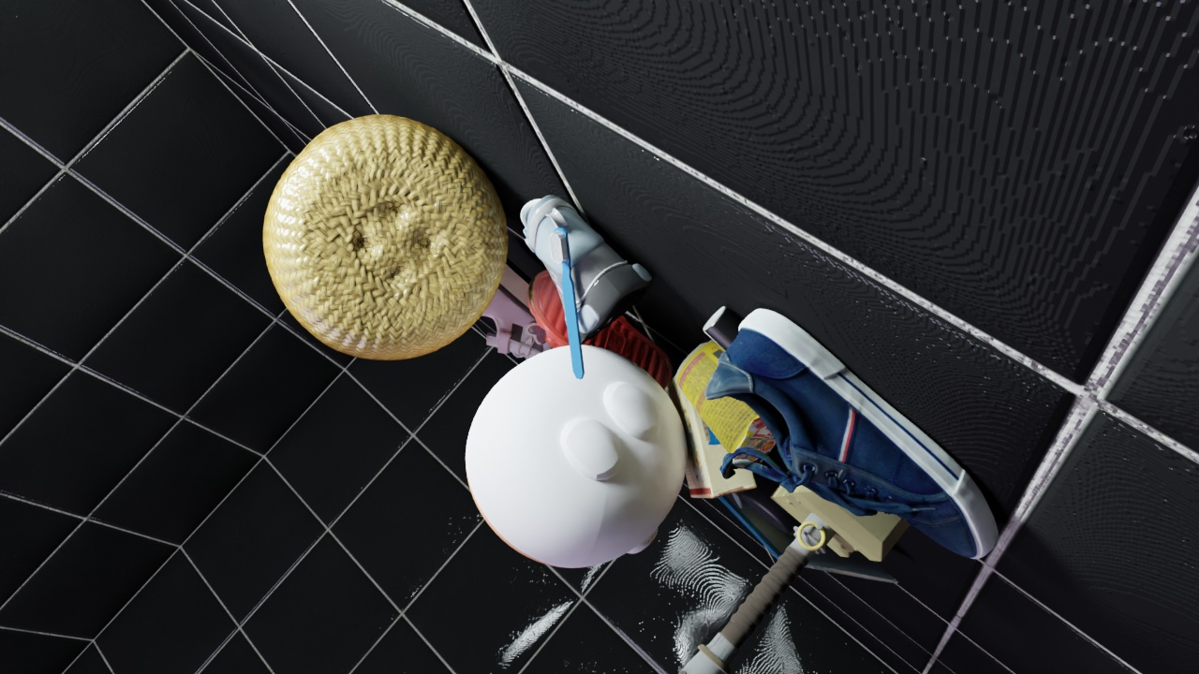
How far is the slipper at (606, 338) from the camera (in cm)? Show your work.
Opposite edges: (529, 299), (672, 379)
Physical span parallel to the image plane ≈ 22.1 cm
Span in pixels = √((672 − 529)² + (379 − 299)²) = 164 px
Focal length ≈ 860 px
Depth = focal length × physical span ÷ span in pixels = 860 × 22.1 ÷ 164 = 115.9 cm
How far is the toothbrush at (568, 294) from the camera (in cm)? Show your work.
Opposite edges: (559, 227), (578, 379)
Physical span parallel to the image plane ≈ 15.7 cm
Span in pixels = √((578 − 559)² + (379 − 227)²) = 153 px
Depth = focal length × physical span ÷ span in pixels = 860 × 15.7 ÷ 153 = 88.2 cm
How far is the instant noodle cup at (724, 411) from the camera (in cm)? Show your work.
Opposite edges: (702, 343), (766, 453)
Physical span parallel to the image plane ≈ 13.4 cm
Span in pixels = √((766 − 702)² + (453 − 343)²) = 127 px
Depth = focal length × physical span ÷ span in pixels = 860 × 13.4 ÷ 127 = 90.7 cm
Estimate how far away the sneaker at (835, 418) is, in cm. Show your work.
Opposite edges: (729, 340), (985, 556)
Physical span parallel to the image plane ≈ 29.1 cm
Span in pixels = √((985 − 729)² + (556 − 340)²) = 335 px
Depth = focal length × physical span ÷ span in pixels = 860 × 29.1 ÷ 335 = 74.7 cm
